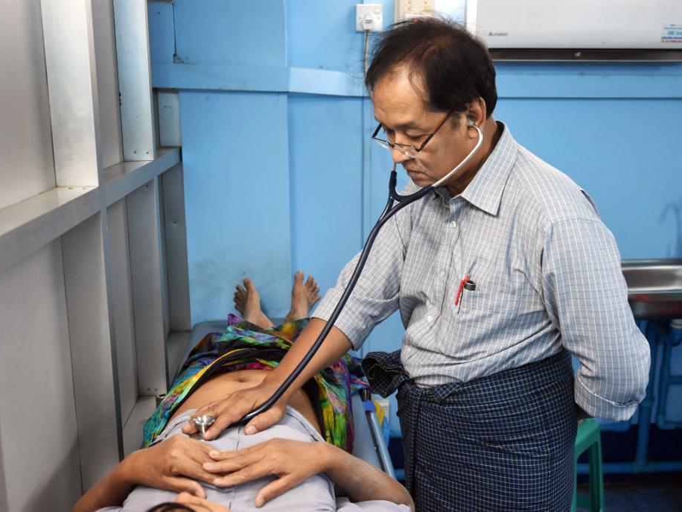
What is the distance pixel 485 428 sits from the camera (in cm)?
124

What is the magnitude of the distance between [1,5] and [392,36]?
638mm

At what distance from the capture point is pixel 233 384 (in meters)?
1.48

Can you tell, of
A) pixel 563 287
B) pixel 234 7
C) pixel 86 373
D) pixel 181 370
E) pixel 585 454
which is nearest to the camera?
pixel 563 287

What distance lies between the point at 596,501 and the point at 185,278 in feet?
5.14

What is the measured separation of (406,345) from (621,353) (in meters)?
0.41

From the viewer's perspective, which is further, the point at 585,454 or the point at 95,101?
the point at 585,454

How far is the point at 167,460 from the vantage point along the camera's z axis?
3.29 ft

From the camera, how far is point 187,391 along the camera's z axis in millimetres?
1415

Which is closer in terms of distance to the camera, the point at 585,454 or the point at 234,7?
the point at 234,7

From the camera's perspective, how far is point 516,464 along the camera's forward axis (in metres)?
1.23

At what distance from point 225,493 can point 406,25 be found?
32.6 inches

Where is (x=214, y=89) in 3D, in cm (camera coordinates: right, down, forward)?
(-40, -53, 215)

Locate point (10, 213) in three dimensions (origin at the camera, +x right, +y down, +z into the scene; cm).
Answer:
(-49, -6, 100)

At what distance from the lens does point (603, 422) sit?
2.62m

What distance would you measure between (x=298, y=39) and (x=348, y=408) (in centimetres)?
130

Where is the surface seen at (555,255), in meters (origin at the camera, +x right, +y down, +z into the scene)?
(0.35, 0.00, 1.08)

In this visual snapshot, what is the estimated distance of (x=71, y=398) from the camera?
1.39m

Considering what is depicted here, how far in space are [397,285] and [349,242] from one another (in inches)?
39.5

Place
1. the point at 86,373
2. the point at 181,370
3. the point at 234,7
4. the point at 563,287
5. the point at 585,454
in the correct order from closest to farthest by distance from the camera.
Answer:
the point at 563,287 → the point at 86,373 → the point at 181,370 → the point at 234,7 → the point at 585,454

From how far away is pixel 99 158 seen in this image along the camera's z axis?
4.17 ft

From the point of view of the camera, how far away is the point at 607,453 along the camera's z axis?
2.66 meters

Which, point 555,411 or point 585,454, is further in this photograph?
point 585,454
